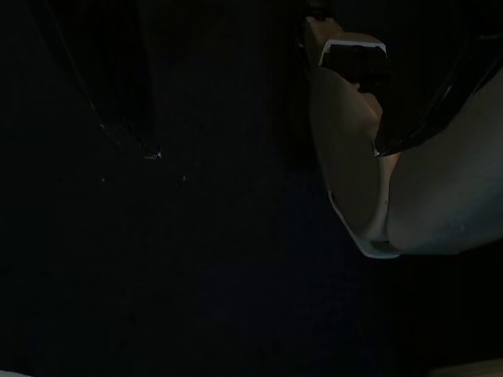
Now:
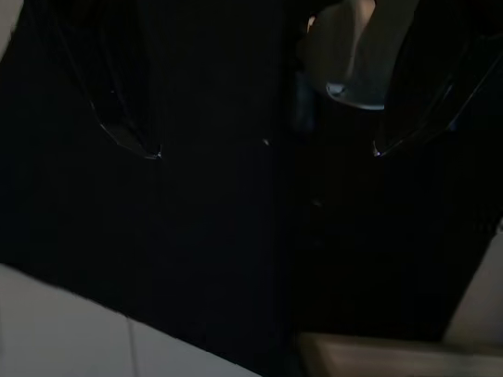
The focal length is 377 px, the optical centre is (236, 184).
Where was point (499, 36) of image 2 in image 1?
on the gripper
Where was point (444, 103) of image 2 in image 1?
on the gripper
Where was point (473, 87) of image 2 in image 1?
on the gripper
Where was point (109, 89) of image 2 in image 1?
on the gripper
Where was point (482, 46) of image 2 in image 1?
on the gripper
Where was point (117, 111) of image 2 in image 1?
on the gripper
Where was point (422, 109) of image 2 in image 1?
on the gripper
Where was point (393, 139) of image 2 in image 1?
on the gripper
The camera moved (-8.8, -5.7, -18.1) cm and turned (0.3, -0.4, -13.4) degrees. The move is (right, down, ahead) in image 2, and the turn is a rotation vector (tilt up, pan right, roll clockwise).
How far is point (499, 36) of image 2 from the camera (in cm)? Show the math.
In image 1: it moves with the camera, so can't triangulate
Depth ≈ 6.5 cm
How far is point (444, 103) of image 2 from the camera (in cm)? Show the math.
In image 1: it moves with the camera, so can't triangulate
Depth ≈ 8.1 cm
